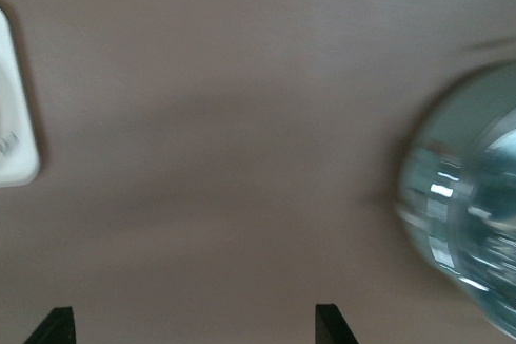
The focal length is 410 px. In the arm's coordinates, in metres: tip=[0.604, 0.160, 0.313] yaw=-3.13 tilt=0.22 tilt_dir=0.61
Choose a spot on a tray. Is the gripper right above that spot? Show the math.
Tray: at (15, 119)
Where the gripper would land: (259, 151)
Offset right in the picture: about -0.296 m
Offset up in the picture: about 0.036 m
Picture right, in the arm's axes = (cos(yaw), sin(yaw)) = (cos(-3.13), sin(-3.13)) = (-1.000, -0.012)
Picture up, in the arm's axes = (-sin(yaw), cos(yaw)) = (0.012, -1.000)
Move = offset right * picture right + offset up * picture up = -0.296 * (-1.000, -0.012) + 0.036 * (0.012, -1.000) = (0.296, -0.032) m
Goal = tip + move = (0.604, 0.160) + (0.296, -0.032) = (0.900, 0.128) m
Distance to move = sqrt(0.296^2 + (-0.032)^2) = 0.298 m
Lined up (within 0.02 m)? 0.298 >= 0.02, so no
